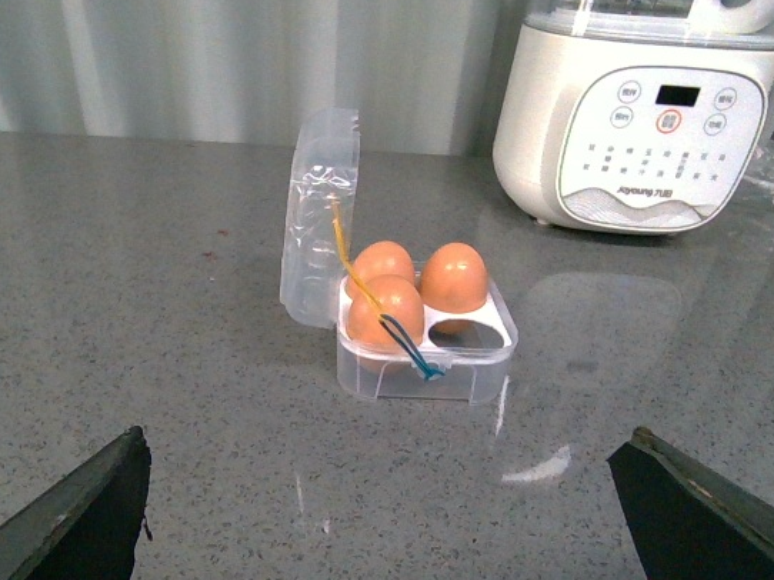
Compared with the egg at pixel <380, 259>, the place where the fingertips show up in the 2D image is lower.
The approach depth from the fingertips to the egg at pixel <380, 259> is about 23.8 centimeters.
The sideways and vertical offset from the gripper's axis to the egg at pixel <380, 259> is 2.1 centimeters to the right and 6.5 centimeters down.
